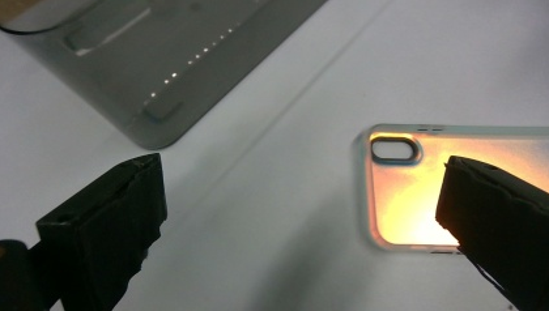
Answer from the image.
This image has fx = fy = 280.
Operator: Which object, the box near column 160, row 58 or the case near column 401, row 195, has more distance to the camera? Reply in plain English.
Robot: From the camera's viewpoint, the farther of the box near column 160, row 58 and the case near column 401, row 195 is the box.
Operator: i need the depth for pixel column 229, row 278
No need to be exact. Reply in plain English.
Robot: The depth of pixel column 229, row 278 is 155 millimetres.
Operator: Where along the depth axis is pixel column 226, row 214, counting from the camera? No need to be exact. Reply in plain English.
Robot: The camera sees pixel column 226, row 214 at a depth of 169 millimetres.
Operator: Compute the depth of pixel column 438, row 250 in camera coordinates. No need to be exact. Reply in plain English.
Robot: From the lens, pixel column 438, row 250 is about 154 millimetres away.
